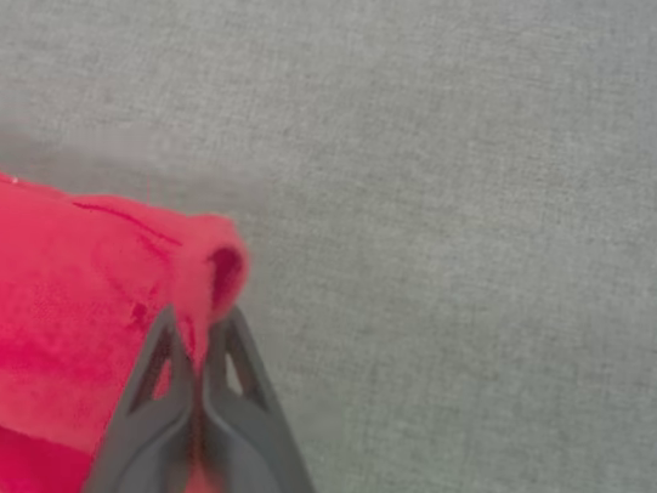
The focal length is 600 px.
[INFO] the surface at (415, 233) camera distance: 0.22 m
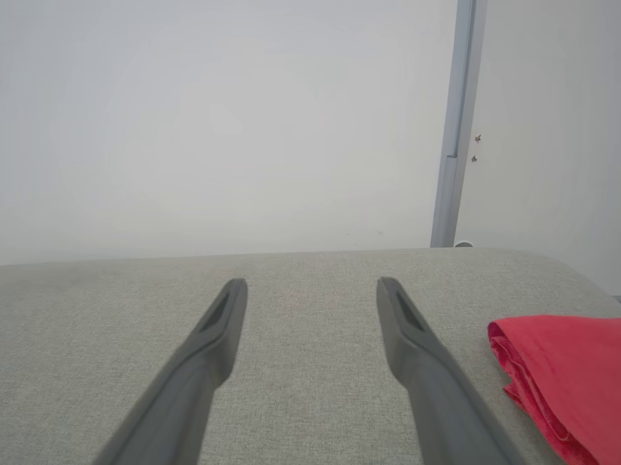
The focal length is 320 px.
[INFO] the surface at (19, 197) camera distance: 0.65 m
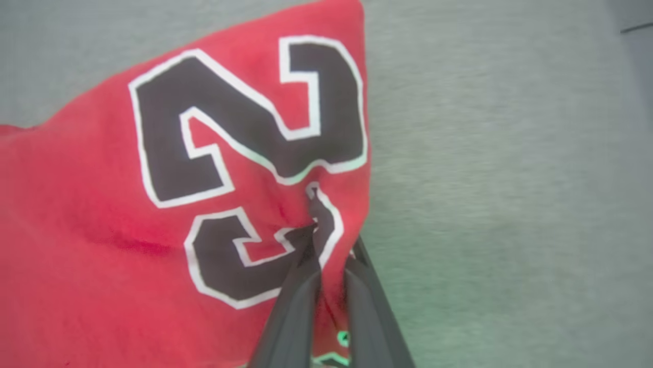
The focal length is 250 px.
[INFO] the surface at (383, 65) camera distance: 0.17 m
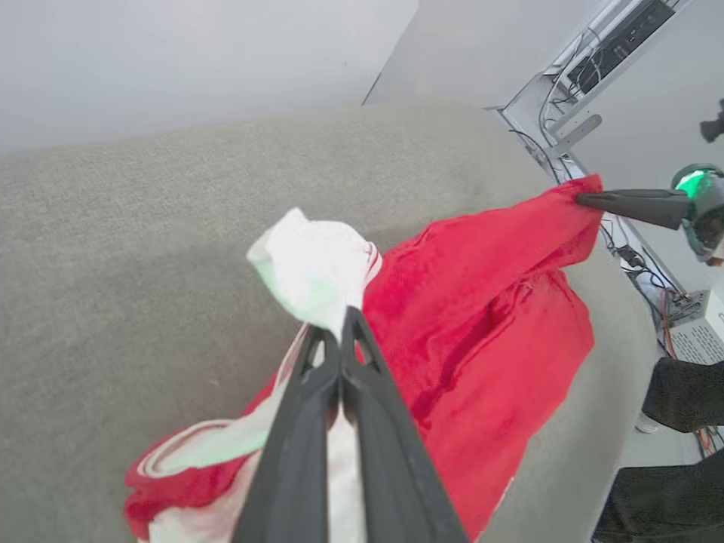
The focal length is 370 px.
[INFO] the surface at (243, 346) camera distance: 0.25 m
